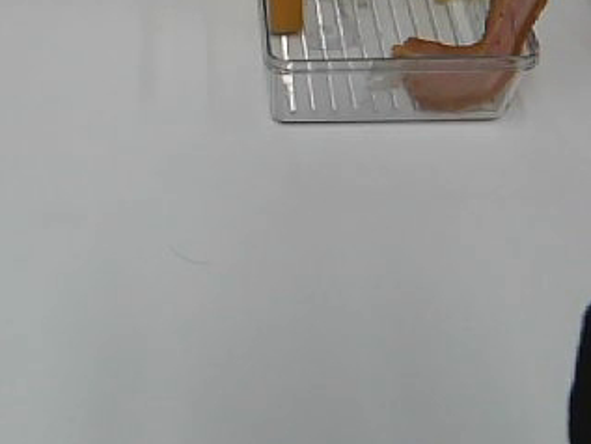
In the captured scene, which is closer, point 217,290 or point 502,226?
point 217,290

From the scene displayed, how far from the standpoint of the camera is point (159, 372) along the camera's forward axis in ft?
1.273

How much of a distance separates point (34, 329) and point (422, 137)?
216mm

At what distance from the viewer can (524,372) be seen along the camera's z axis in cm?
40.5

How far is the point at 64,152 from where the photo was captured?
1.483 ft

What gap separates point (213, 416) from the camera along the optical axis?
1.244 ft

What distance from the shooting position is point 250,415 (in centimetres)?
38.1

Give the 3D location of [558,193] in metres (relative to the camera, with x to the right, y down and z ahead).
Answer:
(0.127, -0.015, 0.465)

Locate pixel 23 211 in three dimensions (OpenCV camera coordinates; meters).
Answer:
(-0.129, -0.004, 0.428)

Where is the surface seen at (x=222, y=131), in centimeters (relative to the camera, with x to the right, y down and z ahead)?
(-3.7, -4.6, 46.9)

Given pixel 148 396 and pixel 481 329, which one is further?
pixel 481 329

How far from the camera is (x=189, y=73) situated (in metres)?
0.492

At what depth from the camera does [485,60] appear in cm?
45.8

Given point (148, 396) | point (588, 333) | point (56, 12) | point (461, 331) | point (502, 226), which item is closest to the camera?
point (588, 333)

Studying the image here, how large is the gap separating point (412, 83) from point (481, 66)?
34mm

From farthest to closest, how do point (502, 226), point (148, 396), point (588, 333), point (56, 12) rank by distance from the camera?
point (56, 12)
point (502, 226)
point (148, 396)
point (588, 333)

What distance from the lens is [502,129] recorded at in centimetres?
48.6

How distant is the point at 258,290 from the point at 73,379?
0.089 m

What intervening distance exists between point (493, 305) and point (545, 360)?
1.23 inches

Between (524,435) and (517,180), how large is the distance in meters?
0.132

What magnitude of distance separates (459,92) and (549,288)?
107 mm

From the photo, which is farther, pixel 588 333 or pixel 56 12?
pixel 56 12

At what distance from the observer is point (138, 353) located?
0.392m
